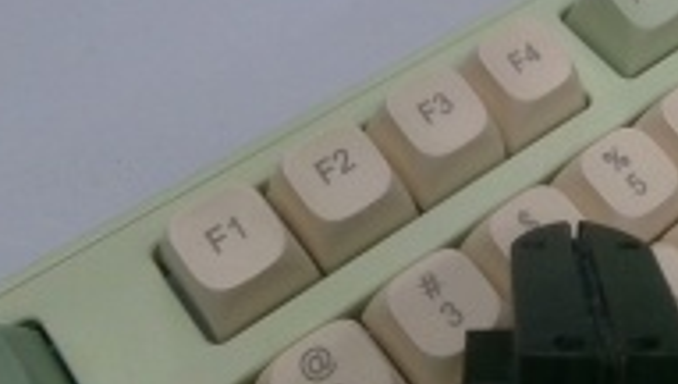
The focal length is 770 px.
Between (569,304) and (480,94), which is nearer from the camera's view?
(569,304)

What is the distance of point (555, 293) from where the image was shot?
8.1cm

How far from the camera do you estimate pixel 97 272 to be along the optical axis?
12.6 centimetres

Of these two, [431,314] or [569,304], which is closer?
[569,304]

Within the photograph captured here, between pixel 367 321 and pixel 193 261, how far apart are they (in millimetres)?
26

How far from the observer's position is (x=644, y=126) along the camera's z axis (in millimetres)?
126

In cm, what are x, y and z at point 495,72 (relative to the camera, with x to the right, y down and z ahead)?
(2.6, -2.0, 12.9)

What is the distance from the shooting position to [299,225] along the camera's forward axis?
0.121m

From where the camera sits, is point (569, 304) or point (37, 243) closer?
point (569, 304)

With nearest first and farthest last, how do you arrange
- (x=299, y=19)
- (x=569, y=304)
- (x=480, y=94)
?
(x=569, y=304), (x=480, y=94), (x=299, y=19)

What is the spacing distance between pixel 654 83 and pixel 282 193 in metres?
0.071

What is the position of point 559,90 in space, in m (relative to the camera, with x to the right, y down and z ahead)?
(0.038, -0.017, 0.129)

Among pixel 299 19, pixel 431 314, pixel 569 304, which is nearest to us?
pixel 569 304

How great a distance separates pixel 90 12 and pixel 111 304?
0.107 metres

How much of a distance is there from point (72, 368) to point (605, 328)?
78 millimetres

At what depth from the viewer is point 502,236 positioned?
114mm

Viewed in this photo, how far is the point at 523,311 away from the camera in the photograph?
8.0 cm

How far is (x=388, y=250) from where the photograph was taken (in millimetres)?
122

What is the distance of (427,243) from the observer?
4.80 inches

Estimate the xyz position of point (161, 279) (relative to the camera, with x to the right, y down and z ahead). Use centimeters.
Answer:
(-2.6, 1.4, 12.4)

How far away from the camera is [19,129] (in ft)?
0.614

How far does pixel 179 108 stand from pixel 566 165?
0.094 m

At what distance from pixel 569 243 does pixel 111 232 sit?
0.074 metres
